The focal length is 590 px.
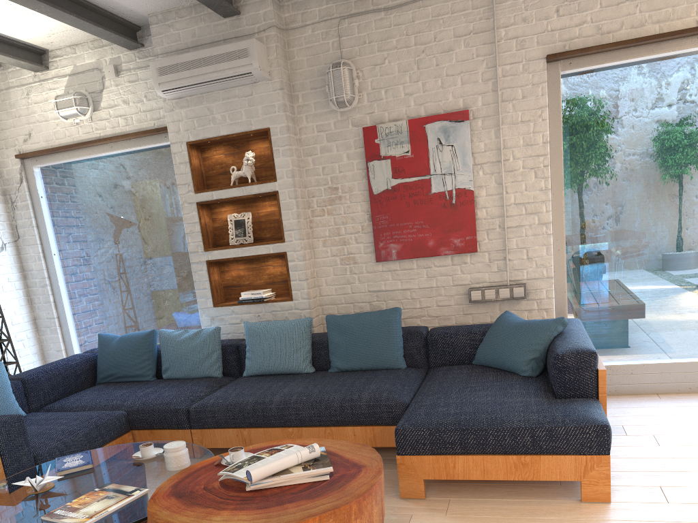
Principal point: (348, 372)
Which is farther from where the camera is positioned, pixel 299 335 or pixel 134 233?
pixel 134 233

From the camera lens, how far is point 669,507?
2.66m

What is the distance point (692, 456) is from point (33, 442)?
358cm

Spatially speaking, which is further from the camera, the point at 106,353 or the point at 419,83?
the point at 106,353

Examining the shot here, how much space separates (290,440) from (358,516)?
2.51 feet

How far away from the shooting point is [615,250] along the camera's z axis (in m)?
4.10

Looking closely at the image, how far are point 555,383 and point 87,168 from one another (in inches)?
166

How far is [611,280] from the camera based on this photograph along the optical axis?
4150 millimetres

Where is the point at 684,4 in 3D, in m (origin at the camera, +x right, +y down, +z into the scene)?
(2.01, -2.21, 3.57)

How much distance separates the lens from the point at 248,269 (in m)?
4.76

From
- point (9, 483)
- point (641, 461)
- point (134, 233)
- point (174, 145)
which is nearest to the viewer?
point (9, 483)

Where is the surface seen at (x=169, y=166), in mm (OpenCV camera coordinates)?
(-1461, -1675, 4834)

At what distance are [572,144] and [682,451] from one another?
2136 mm

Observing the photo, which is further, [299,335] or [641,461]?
[299,335]

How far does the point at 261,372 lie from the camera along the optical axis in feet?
13.9

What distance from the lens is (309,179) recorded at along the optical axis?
4453 millimetres

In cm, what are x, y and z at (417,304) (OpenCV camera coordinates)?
(51, -51, 446)

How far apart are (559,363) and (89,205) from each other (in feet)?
13.6

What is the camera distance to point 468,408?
3.02 m

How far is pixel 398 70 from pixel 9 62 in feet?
9.80

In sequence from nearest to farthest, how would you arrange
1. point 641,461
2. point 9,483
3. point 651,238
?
point 9,483
point 641,461
point 651,238

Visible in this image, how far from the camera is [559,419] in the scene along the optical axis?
2776mm

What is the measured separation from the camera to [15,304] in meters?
5.27
